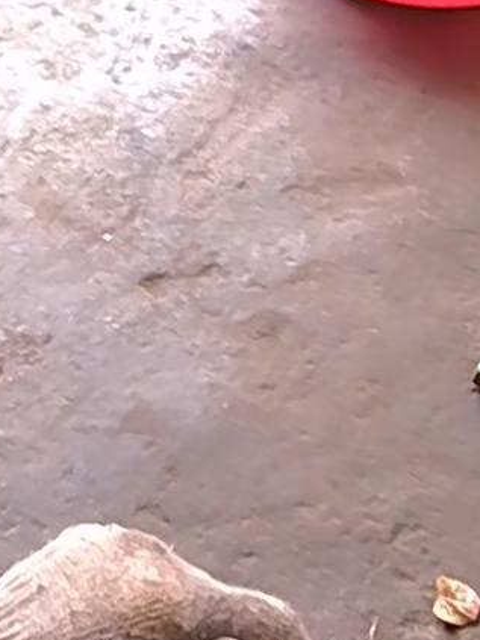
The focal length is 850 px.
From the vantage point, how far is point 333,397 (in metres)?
0.860

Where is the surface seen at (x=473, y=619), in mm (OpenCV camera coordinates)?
(197, 253, 735)

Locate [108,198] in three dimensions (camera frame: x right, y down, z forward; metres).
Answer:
(-0.160, -0.147, 1.013)

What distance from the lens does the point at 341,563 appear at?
77.6cm

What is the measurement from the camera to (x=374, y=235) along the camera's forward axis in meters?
0.976

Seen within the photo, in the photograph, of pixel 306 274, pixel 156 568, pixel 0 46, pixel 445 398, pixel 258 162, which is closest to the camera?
pixel 156 568

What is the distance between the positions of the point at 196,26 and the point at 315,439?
67.4 centimetres

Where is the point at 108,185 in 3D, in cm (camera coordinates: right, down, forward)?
(-16.2, -16.6, 102.7)

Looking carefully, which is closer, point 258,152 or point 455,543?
point 455,543

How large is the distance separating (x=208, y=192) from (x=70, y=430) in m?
0.350

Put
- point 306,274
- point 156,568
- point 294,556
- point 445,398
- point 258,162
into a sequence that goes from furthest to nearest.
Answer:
point 258,162, point 306,274, point 445,398, point 294,556, point 156,568

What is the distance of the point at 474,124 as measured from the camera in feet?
3.574

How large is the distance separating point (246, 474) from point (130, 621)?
573 millimetres

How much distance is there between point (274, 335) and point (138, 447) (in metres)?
0.191

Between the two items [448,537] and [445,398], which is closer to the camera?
[448,537]

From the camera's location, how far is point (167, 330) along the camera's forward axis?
2.986 ft

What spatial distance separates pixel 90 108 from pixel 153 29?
19.0 centimetres

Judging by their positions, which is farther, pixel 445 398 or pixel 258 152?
pixel 258 152

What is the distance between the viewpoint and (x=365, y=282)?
36.92 inches

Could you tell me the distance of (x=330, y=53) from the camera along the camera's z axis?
117.7cm

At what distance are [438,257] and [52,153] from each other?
19.41 inches

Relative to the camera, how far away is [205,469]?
821 millimetres

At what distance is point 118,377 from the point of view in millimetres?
872
